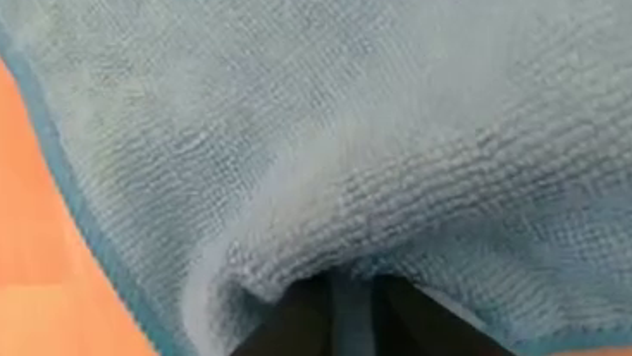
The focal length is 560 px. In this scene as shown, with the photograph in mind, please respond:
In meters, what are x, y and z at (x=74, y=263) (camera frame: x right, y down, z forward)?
(-0.066, 0.024, 0.151)

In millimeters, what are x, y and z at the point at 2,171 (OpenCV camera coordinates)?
(-89, -2, 156)

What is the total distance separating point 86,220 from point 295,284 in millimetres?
64

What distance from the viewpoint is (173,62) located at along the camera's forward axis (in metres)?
0.125

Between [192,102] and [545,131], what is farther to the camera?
[192,102]

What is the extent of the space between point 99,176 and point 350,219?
66mm

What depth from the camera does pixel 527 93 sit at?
3.67 inches

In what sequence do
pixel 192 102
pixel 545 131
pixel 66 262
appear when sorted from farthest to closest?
1. pixel 66 262
2. pixel 192 102
3. pixel 545 131

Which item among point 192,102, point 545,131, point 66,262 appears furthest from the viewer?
point 66,262

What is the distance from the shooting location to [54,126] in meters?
0.137

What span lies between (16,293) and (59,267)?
1.9 centimetres

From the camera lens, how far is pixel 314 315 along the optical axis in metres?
0.079

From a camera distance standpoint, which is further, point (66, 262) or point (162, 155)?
point (66, 262)

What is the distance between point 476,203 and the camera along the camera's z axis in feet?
0.315

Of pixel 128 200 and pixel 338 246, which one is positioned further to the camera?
pixel 128 200

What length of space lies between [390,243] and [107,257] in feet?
0.229

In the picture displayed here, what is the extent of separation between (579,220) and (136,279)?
0.094 m

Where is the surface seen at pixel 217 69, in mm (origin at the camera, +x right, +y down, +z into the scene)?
(-21, -23, 121)

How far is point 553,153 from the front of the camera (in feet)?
0.304

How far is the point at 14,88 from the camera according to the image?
0.495 feet

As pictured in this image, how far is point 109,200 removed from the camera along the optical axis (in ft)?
0.422

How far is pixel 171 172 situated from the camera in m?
0.124
